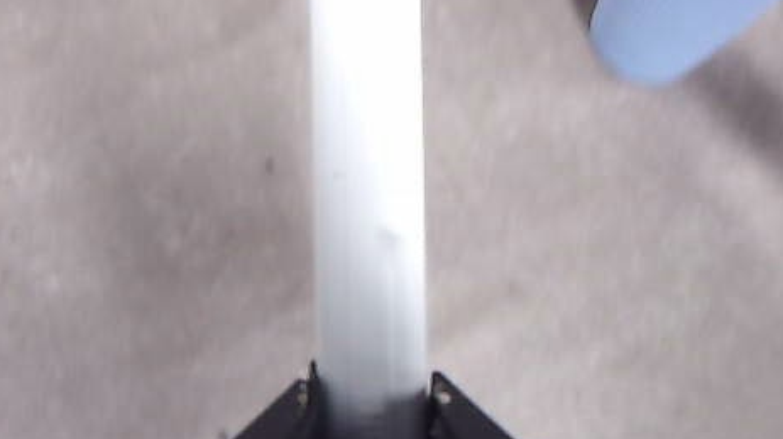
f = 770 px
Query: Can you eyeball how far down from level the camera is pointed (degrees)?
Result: 66
